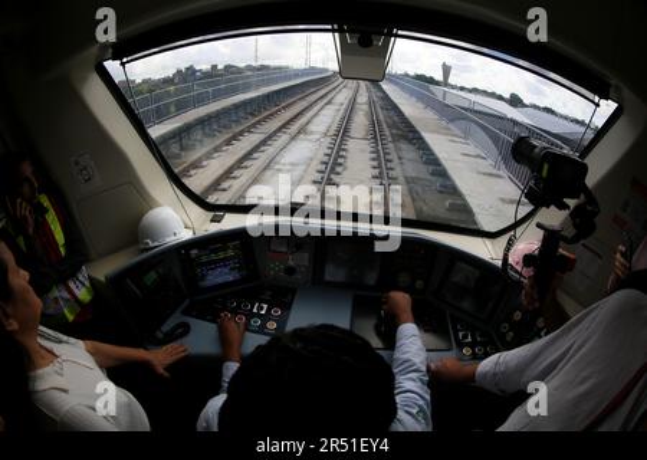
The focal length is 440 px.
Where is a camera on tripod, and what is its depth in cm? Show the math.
Position in the image: (549, 193)
Endpoints: (545, 296), (551, 147)
Apparent size = √((551 − 545)² + (296 − 147)²) = 149 px
Real size ≈ 49.4 cm
Distance from the camera = focal length × real size / apparent size = 440 × 49.4 / 149 = 145.9 cm
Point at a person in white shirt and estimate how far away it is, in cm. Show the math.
Position in the image: (321, 381)
Endpoints: (209, 401), (424, 373)
Apparent size = √((424 − 209)² + (401 − 373)²) = 217 px
Real size ≈ 45.4 cm
Distance from the camera = focal length × real size / apparent size = 440 × 45.4 / 217 = 92.1 cm
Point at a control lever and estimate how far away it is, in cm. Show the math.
Position in the image: (171, 334)
Endpoints: (154, 341), (190, 325)
Apparent size = √((190 − 154)² + (341 − 325)²) = 39 px
Real size ≈ 17.2 cm
Distance from the camera = focal length × real size / apparent size = 440 × 17.2 / 39 = 194.1 cm
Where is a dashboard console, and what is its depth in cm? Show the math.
Position in the image: (328, 268)
Endpoints: (108, 276), (539, 319)
Apparent size = √((539 − 108)² + (319 − 276)²) = 433 px
Real size ≈ 204.9 cm
Distance from the camera = focal length × real size / apparent size = 440 × 204.9 / 433 = 208.2 cm
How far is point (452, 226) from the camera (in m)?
2.39
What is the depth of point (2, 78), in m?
1.87
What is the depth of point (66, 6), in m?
1.68
